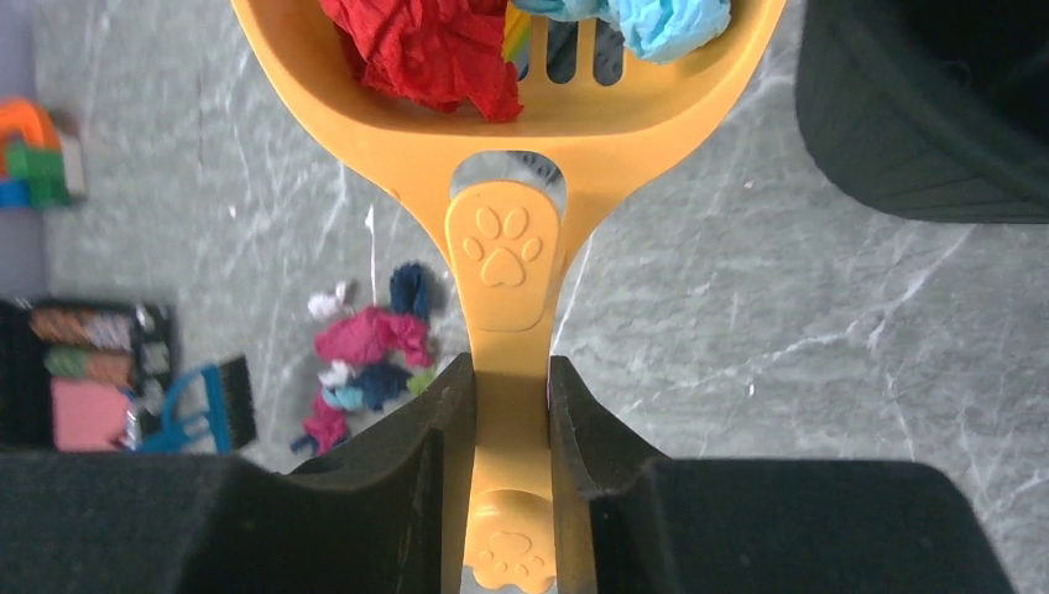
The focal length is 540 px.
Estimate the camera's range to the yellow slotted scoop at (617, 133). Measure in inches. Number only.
4.1

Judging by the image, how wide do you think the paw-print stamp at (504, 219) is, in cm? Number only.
2.1

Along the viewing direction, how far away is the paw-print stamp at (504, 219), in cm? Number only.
10.5

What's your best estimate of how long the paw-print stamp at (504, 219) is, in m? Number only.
0.032

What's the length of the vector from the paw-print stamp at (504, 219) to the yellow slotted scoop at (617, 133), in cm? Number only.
2.7

